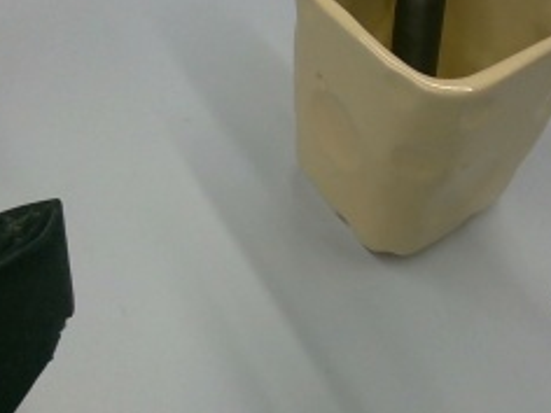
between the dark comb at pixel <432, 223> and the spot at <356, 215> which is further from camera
dark comb not found

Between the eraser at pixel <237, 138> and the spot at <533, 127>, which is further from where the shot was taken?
can't see any eraser

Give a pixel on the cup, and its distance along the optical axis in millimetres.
<433, 127>, 149 mm

